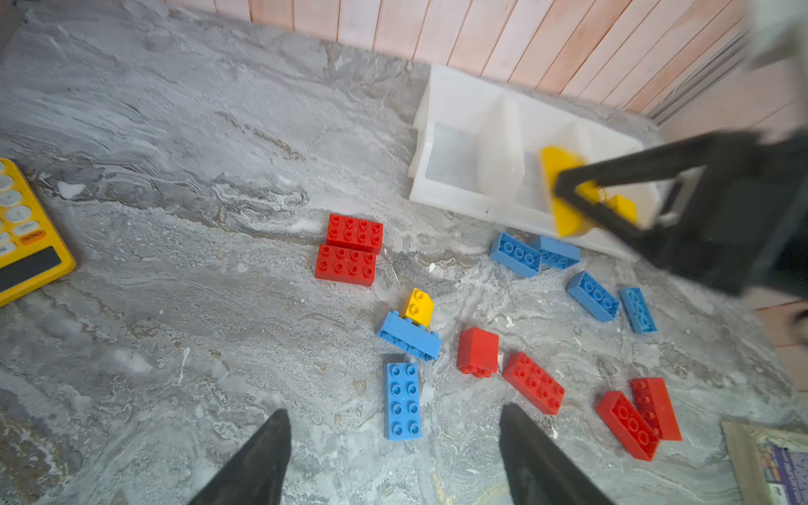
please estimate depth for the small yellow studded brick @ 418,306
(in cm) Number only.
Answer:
30.4
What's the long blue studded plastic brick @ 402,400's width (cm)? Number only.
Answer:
3.4
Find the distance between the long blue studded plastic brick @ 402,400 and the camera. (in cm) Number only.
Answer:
27.6
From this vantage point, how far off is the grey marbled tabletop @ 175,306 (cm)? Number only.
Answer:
27.1
